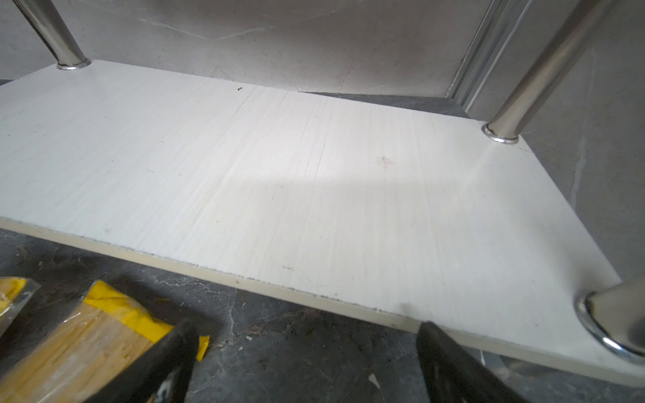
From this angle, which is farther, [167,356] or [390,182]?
[390,182]

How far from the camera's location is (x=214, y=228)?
134 millimetres

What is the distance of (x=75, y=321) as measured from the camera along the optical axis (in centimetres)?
13.9

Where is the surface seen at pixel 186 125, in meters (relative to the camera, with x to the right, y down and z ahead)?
(-0.107, -0.063, 0.197)

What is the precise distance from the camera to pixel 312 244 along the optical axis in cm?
12.9

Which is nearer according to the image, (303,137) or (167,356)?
(167,356)

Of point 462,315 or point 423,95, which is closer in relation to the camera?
point 462,315

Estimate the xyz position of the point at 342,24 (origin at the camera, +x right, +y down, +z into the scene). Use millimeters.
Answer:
(53, -262, 355)

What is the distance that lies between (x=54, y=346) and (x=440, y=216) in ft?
0.803

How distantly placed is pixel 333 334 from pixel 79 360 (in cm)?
14.9

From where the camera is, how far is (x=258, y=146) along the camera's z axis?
7.22 inches

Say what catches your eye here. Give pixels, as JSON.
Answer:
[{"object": "chrome shelf leg", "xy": [610, 314]}]

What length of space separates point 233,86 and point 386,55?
0.285m

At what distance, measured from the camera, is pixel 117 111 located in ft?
0.673

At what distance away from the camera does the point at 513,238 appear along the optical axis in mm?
139

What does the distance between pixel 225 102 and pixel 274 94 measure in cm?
5.1

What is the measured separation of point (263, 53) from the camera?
377 mm

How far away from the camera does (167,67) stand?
0.384 m
